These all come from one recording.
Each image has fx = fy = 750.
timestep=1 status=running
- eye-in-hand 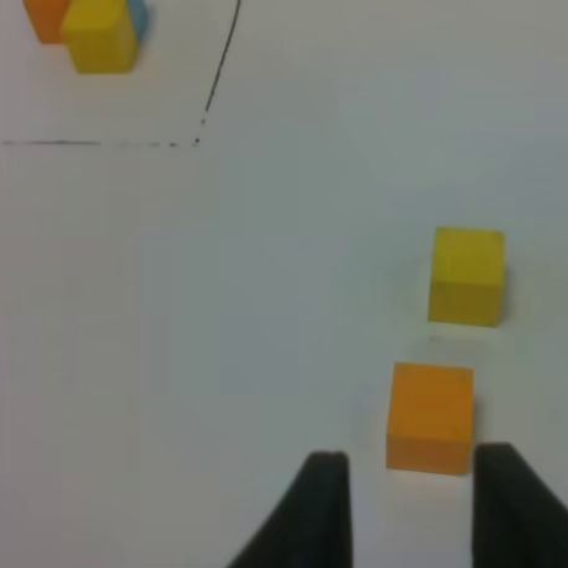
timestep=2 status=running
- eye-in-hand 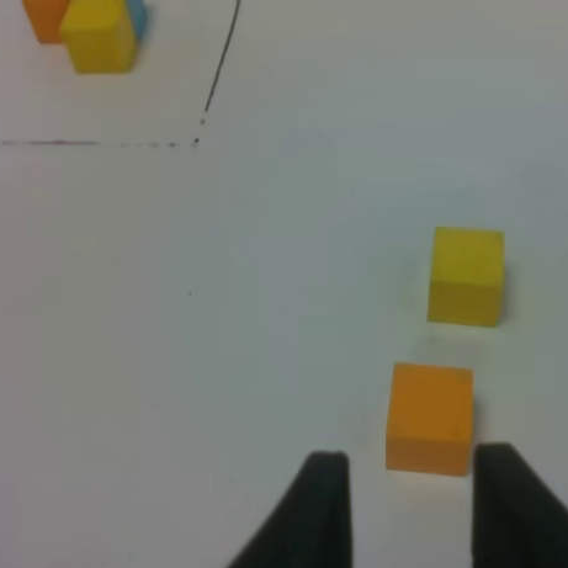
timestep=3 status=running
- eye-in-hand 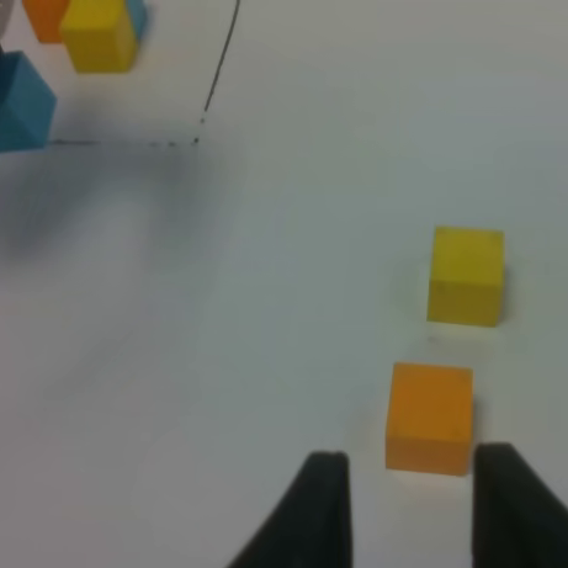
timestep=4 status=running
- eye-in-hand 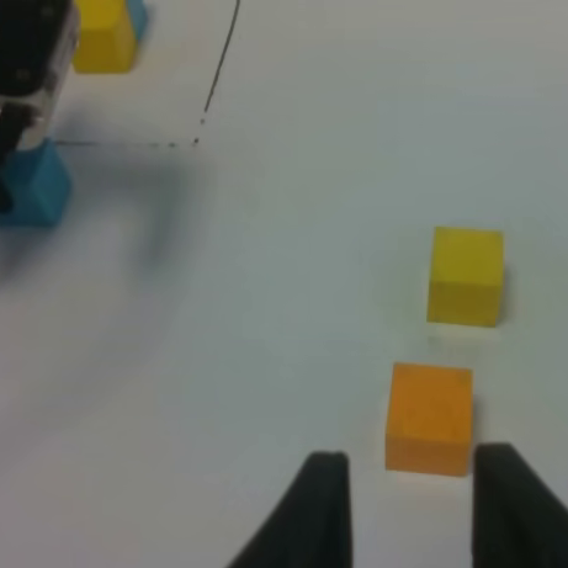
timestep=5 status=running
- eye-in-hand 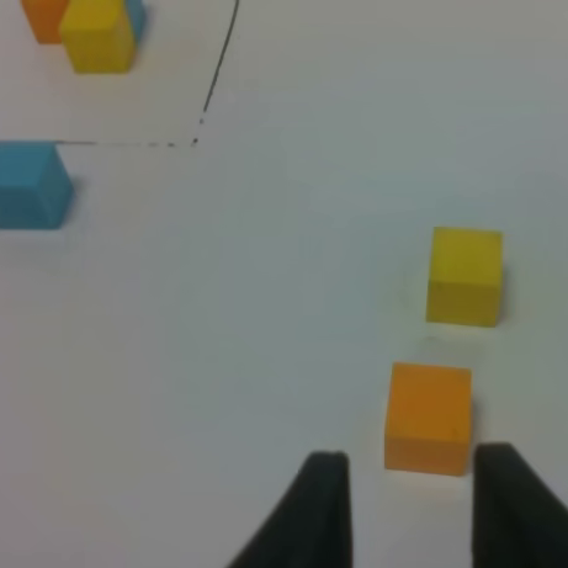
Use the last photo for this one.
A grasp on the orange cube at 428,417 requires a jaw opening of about four centimetres.
